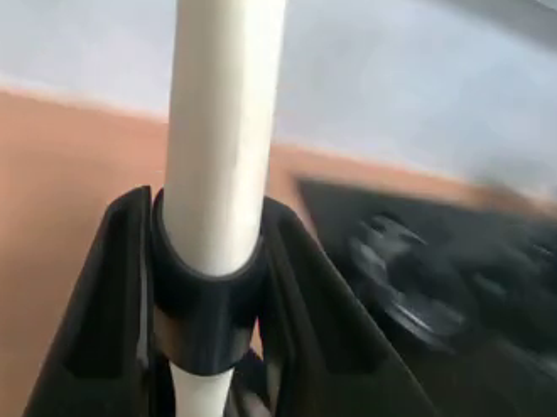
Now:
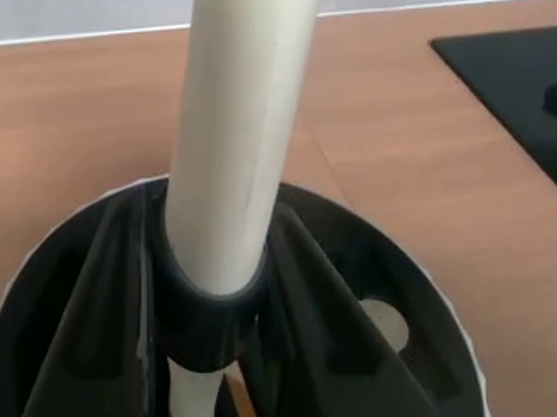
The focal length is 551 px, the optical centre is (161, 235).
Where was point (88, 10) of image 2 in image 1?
[65, 76]
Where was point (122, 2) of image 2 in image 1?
[94, 78]
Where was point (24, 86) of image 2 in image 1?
[4, 132]
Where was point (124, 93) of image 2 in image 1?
[83, 159]
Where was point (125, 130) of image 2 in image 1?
[82, 194]
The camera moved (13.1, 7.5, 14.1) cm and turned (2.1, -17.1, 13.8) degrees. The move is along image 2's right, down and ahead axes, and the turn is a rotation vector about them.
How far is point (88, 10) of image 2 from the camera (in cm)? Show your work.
In image 1: (65, 76)
Lens distortion: small
Without the rotation = (65, 76) rotated by (-2.1, 17.1, -13.8) degrees = (197, 107)
Shift in x = 197 - 88 = 109 px
Pixels from centre = 197 - 161 = 36 px
Depth = (focal length × move right - pixels from centre × move ahead) / shift = (551 × 13.1 - 36 × 14.1) / 109 = (7218.1 - 507.6) / 109 = 6710.5 / 109 = 61.6 cm
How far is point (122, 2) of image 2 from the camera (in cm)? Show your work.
In image 1: (94, 78)
Lens distortion: small
Without the rotation = (94, 78) rotated by (-2.1, 17.1, -13.8) degrees = (225, 100)
Shift in x = 225 - 122 = 103 px
Pixels from centre = 225 - 161 = 64 px
Depth = (focal length × move right - pixels from centre × move ahead) / shift = (551 × 13.1 - 64 × 14.1) / 103 = (7218.1 - 902.4) / 103 = 6315.7 / 103 = 61.3 cm
